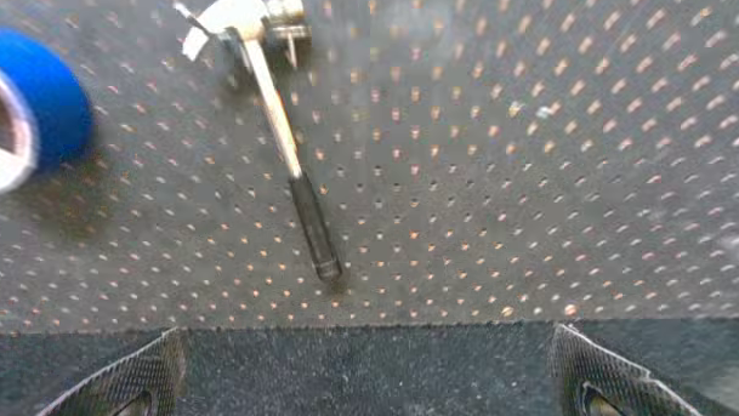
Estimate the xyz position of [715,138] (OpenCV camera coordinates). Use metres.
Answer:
(0.226, -0.045, 0.258)

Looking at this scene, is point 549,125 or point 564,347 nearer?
point 564,347

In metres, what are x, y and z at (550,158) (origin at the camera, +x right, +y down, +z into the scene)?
(0.122, -0.034, 0.268)

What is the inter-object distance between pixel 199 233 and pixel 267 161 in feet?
0.27

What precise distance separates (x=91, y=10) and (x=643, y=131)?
1.150 ft

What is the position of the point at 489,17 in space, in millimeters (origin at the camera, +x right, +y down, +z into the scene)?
(70, -110, 230)

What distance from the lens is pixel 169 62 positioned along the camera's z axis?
0.809 ft

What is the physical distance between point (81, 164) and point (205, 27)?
14.0cm

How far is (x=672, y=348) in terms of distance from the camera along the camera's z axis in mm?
309

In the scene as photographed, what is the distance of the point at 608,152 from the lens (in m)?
0.27

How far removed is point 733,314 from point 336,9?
15.47 inches

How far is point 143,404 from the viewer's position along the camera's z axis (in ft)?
0.27

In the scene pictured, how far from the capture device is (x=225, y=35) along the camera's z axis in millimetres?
227

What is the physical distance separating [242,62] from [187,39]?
3.3cm

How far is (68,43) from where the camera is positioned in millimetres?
242

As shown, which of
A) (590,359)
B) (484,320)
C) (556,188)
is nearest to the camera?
(590,359)

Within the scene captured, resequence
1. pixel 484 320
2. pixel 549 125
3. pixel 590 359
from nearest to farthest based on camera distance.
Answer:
pixel 590 359 → pixel 549 125 → pixel 484 320

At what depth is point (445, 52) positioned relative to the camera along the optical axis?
240mm

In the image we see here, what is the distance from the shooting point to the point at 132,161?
276 mm

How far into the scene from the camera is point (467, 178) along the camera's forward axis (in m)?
0.28

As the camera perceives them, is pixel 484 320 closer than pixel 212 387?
No

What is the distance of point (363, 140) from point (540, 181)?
126mm

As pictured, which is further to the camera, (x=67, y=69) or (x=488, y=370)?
(x=488, y=370)
